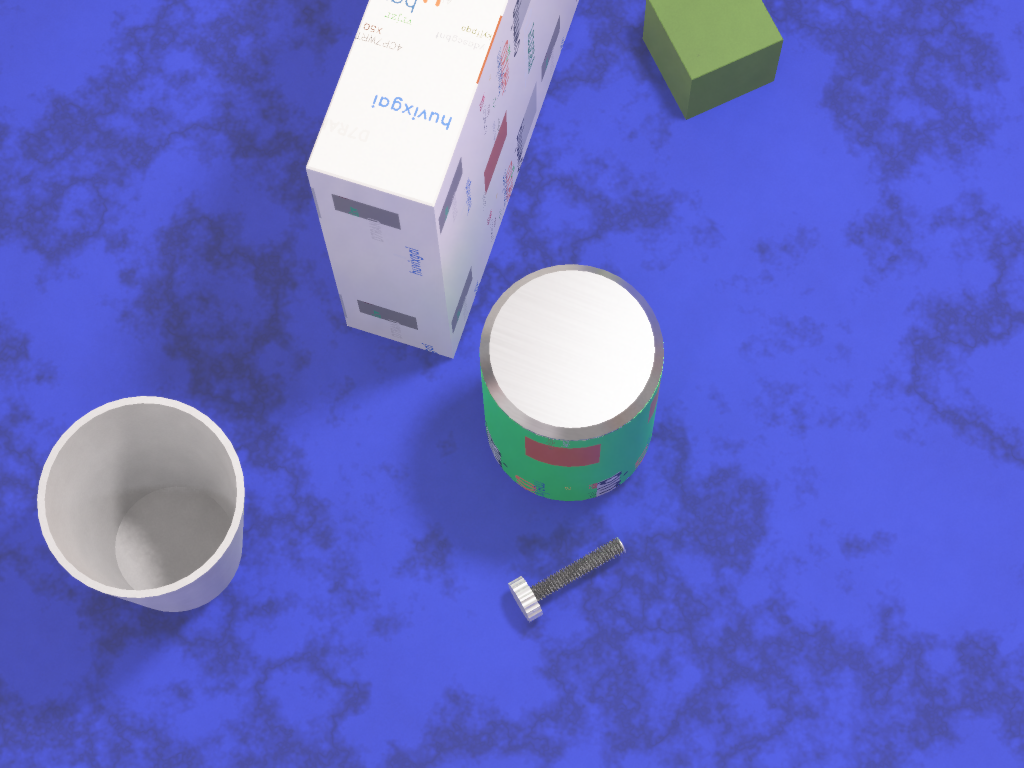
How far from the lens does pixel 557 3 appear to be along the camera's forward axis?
3.362ft

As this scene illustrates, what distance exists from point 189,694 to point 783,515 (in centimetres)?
27.0

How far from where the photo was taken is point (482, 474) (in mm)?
1030

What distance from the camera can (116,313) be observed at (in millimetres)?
1054

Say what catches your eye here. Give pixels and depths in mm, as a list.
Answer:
- can [570,381]: 927 mm
- cup [145,503]: 1024 mm

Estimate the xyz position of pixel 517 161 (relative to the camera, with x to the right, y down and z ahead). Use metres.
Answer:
(0.002, -0.101, 1.054)

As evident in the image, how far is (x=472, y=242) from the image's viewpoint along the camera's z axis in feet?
3.253

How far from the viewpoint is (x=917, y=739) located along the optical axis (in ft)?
3.261

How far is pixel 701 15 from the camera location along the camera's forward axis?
1042 mm

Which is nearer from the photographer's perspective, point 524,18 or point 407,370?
point 524,18

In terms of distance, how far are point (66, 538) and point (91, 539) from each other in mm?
37

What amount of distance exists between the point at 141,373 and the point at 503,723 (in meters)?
0.226

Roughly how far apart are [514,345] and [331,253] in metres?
0.088

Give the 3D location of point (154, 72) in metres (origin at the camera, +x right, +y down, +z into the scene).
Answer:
(-0.167, -0.145, 1.087)

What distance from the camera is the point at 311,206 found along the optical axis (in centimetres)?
106.7

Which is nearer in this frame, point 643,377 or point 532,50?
point 643,377

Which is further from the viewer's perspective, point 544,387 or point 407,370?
point 407,370

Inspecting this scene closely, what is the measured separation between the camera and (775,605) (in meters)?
1.011
